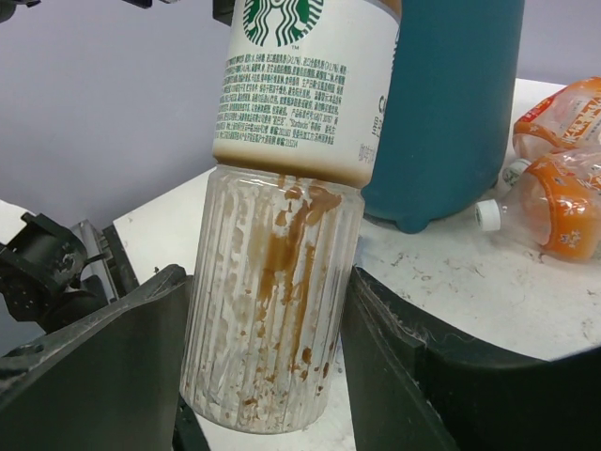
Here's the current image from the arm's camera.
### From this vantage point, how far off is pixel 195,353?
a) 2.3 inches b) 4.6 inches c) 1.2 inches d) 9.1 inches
b

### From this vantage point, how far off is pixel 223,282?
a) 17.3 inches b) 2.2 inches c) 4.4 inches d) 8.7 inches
c

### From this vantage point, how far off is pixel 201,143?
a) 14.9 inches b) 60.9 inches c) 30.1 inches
c

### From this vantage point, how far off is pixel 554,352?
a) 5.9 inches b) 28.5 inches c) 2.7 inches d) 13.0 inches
d

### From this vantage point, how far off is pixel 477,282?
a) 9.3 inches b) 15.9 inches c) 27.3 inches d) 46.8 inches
b

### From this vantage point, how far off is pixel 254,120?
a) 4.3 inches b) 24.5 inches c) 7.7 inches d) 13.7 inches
a

